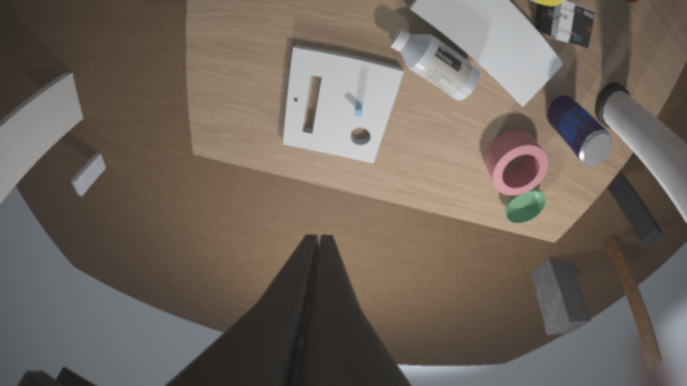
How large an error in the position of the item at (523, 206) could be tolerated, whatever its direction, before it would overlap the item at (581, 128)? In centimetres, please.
About 12.8 cm
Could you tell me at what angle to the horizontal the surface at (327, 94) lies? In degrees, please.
About 0°
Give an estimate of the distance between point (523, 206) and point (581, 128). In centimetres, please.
About 26.9 cm
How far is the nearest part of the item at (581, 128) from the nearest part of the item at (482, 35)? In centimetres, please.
About 4.9 cm
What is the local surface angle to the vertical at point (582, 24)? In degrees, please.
About 90°
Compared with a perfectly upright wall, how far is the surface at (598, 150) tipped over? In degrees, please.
About 90°
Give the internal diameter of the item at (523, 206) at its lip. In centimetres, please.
About 9.4 cm
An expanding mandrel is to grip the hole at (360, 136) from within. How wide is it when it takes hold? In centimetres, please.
About 3.3 cm
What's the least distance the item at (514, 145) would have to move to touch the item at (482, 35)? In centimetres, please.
About 5.6 cm
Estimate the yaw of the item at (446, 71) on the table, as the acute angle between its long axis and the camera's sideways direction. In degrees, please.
About 27°
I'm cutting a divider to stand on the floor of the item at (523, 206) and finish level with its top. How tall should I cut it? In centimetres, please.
About 3.0 cm
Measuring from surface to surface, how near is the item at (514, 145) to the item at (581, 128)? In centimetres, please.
About 4.0 cm
